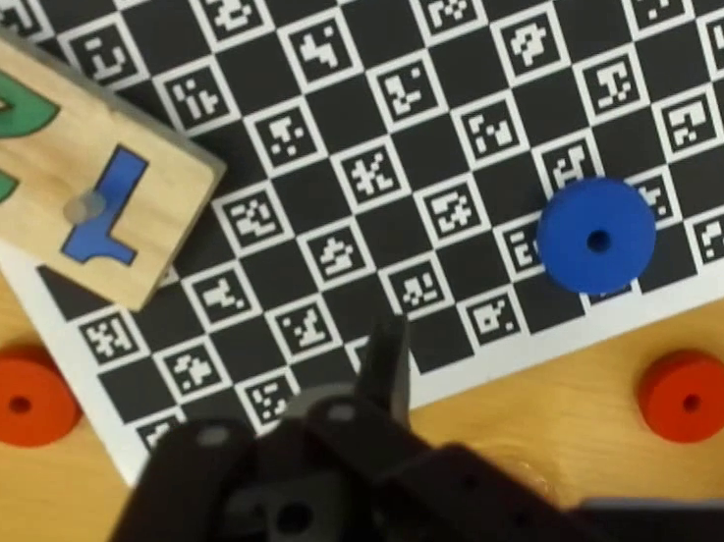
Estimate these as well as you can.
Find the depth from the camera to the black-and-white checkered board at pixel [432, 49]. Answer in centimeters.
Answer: 21.7 centimeters.
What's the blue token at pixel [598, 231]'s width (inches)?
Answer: 1.5 inches.
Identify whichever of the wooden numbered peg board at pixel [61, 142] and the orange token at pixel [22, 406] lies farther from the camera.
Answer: The orange token.
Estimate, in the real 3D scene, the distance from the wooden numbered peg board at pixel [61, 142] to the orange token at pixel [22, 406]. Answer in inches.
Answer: 4.2 inches.
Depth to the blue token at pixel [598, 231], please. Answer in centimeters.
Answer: 23.2 centimeters.
